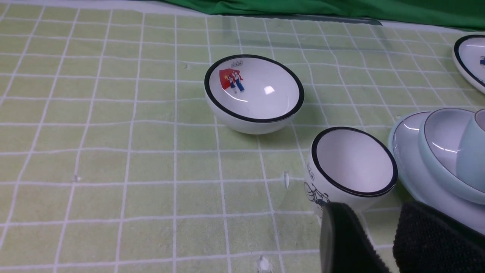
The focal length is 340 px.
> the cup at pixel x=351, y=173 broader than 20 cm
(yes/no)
no
